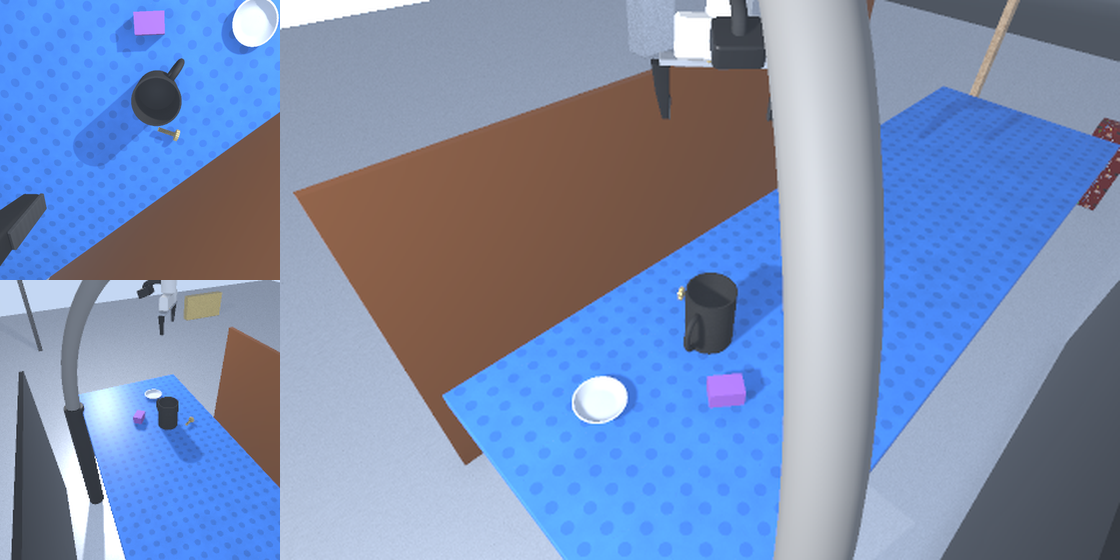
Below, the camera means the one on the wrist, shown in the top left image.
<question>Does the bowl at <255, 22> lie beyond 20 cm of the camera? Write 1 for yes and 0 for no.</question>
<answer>1</answer>
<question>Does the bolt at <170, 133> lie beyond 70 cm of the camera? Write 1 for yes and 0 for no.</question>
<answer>0</answer>
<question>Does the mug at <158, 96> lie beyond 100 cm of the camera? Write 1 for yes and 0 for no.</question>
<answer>0</answer>
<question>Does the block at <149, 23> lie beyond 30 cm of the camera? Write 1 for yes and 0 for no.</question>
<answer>1</answer>
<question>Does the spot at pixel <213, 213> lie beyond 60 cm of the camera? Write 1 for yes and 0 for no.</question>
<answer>1</answer>
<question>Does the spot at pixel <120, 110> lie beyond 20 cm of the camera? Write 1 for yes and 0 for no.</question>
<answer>1</answer>
